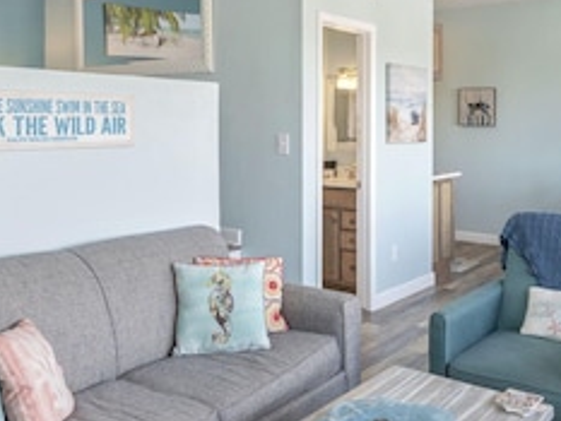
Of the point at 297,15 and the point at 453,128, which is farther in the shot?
the point at 453,128

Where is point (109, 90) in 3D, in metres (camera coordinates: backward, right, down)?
(-3.04, -0.78, -0.56)

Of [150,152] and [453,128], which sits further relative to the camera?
[453,128]

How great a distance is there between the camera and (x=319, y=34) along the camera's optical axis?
4.26 m

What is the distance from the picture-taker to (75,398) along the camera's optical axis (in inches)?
92.5

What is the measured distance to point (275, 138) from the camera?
434cm

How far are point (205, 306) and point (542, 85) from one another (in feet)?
17.7

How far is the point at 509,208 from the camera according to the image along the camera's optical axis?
730 centimetres

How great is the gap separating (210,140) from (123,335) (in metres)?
1.30

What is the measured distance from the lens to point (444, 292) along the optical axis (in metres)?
5.41

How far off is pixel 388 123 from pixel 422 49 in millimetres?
883

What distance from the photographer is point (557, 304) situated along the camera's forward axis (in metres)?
2.94

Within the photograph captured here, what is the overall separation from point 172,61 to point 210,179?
200 centimetres

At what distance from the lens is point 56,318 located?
2415 mm

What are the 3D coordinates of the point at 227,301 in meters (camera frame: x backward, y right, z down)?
(-2.80, -0.22, 0.37)

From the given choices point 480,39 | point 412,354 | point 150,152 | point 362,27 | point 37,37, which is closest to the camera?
point 150,152

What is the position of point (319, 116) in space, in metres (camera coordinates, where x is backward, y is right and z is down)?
(-4.32, 0.26, -0.63)

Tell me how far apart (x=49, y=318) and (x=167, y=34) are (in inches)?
160

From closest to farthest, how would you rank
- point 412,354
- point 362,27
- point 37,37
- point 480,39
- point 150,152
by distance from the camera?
point 150,152
point 412,354
point 362,27
point 37,37
point 480,39

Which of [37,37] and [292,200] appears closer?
[292,200]

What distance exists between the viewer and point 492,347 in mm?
2854

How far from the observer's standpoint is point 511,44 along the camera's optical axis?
7048 mm

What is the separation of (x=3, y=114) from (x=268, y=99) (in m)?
2.03
